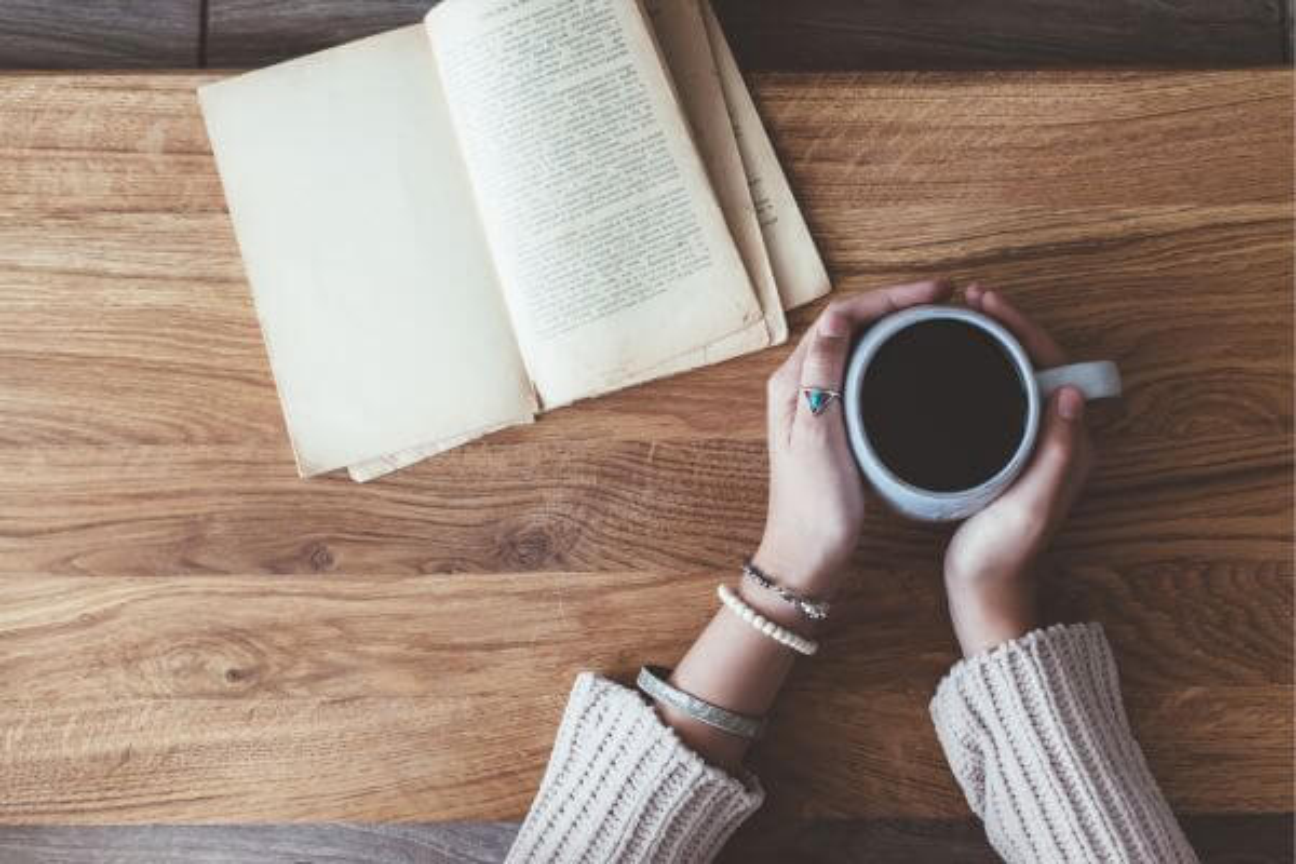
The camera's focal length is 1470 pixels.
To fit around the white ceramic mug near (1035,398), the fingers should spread 88 millimeters.
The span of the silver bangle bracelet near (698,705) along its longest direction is 63 millimeters.
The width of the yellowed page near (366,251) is 117 millimeters.
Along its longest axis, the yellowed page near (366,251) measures 200 millimeters.
